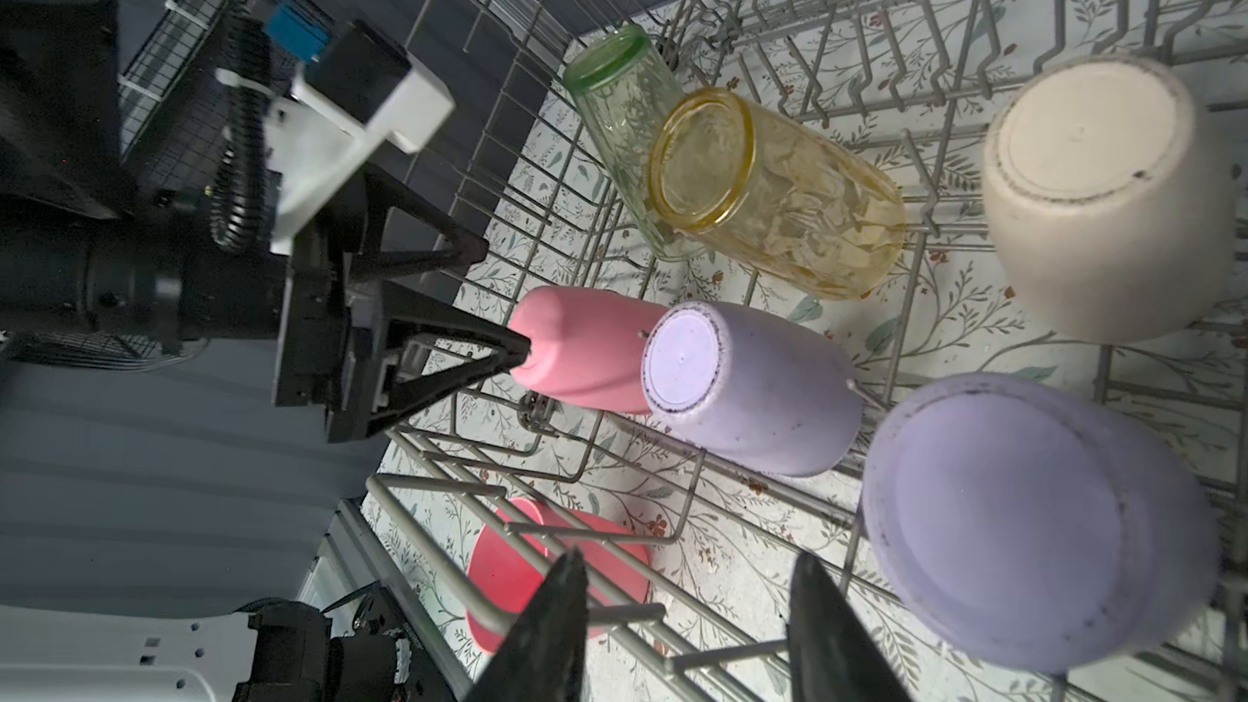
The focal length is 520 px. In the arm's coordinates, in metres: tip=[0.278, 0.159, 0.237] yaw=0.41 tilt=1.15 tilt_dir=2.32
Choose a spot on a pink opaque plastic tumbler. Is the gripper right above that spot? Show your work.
Pink opaque plastic tumbler: pixel (587, 329)
Where the gripper would land: (967, 610)
Offset right in the image ≈ -0.146 m
Offset up in the image ≈ 0.138 m
Image right, in the arm's axes = (cos(yaw), sin(yaw)) = (cos(0.41), sin(0.41)) = (0.917, 0.399)
Image up, in the arm's axes = (-sin(yaw), cos(yaw)) = (-0.399, 0.917)
Move = offset right * image right + offset up * image up = -0.146 * (0.917, 0.399) + 0.138 * (-0.399, 0.917) = (-0.189, 0.068) m
Target = tip + move = (0.278, 0.159) + (-0.189, 0.068) = (0.089, 0.227) m
Distance to move = sqrt((-0.189)^2 + 0.068^2) = 0.201 m
Lined up (within 0.02 m)? 0.201 >= 0.02, so no
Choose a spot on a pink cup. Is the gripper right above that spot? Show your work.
Pink cup: pixel (501, 572)
Where the gripper would land: (967, 610)
Offset right in the image ≈ -0.267 m
Offset up in the image ≈ 0.026 m
Image right, in the arm's axes = (cos(yaw), sin(yaw)) = (cos(0.41), sin(0.41)) = (0.917, 0.399)
Image up, in the arm's axes = (-sin(yaw), cos(yaw)) = (-0.399, 0.917)
Move = offset right * image right + offset up * image up = -0.267 * (0.917, 0.399) + 0.026 * (-0.399, 0.917) = (-0.255, -0.083) m
Target = tip + move = (0.278, 0.159) + (-0.255, -0.083) = (0.023, 0.076) m
Distance to move = sqrt((-0.255)^2 + (-0.083)^2) = 0.268 m
Lined up (within 0.02 m)? 0.268 >= 0.02, so no
